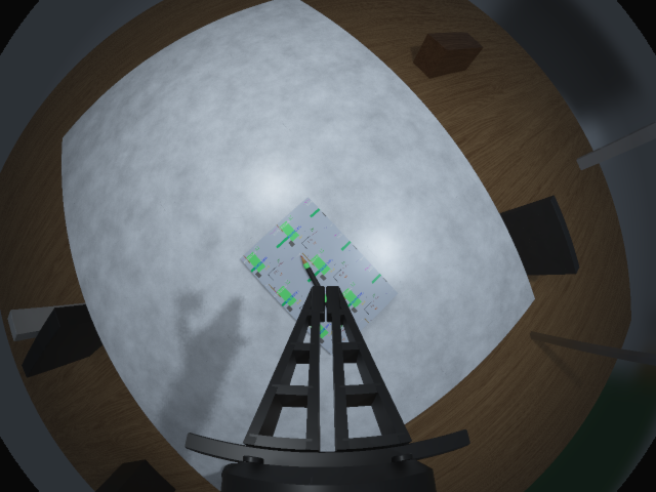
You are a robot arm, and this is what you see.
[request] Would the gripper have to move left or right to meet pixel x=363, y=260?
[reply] Right
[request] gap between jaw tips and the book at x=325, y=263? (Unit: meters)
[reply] 0.249 meters
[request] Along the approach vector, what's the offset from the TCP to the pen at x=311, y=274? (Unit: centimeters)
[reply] 18.6 centimeters
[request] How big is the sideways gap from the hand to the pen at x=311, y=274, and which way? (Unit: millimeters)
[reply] Left: 21 millimeters
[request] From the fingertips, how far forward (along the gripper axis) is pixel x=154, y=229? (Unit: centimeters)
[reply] 23.5 centimeters
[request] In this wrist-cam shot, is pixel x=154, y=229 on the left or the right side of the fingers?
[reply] Left
